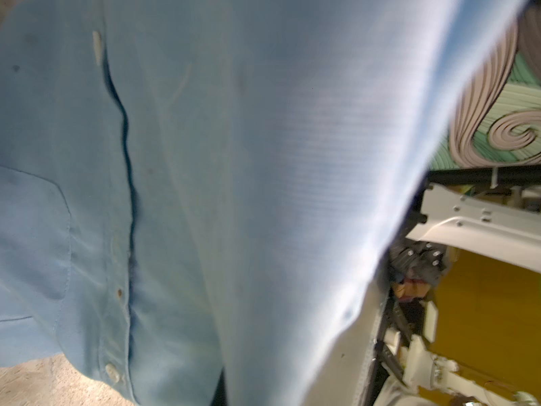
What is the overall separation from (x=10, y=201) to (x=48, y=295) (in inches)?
2.43

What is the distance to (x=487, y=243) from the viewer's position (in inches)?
11.61

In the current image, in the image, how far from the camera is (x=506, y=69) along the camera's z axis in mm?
465

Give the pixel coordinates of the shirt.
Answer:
(175, 176)

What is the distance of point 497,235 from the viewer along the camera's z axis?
0.285m

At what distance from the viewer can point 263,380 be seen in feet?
0.212

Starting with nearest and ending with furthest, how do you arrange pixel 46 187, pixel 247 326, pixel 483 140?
pixel 247 326 < pixel 46 187 < pixel 483 140

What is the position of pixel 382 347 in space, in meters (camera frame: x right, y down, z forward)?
(0.314, 0.385, 0.670)

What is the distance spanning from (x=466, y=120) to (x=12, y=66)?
73.5 centimetres

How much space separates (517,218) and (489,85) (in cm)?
34.4

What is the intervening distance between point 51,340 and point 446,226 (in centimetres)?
41.4

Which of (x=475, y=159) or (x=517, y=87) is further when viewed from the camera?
(x=475, y=159)

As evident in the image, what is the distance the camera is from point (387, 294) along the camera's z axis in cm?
70.6

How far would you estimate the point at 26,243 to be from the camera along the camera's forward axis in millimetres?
133

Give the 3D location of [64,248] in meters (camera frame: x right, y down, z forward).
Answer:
(-0.135, 0.028, 0.136)

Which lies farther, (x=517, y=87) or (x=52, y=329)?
(x=517, y=87)

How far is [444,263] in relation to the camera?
65.8 cm

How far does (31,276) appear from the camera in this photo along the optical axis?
13.5 centimetres
